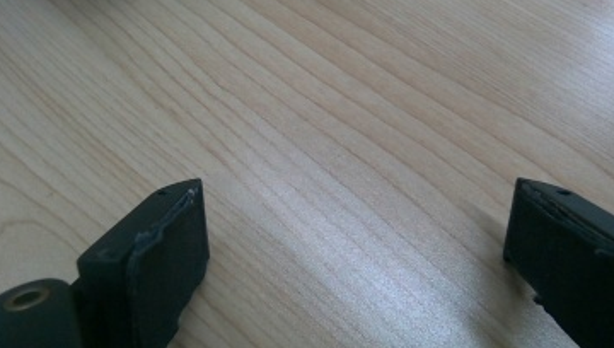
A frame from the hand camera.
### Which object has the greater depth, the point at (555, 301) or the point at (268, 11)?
The point at (268, 11)

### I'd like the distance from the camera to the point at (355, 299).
3.8 in

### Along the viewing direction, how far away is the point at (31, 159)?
4.8 in

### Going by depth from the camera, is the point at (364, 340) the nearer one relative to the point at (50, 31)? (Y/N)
Y

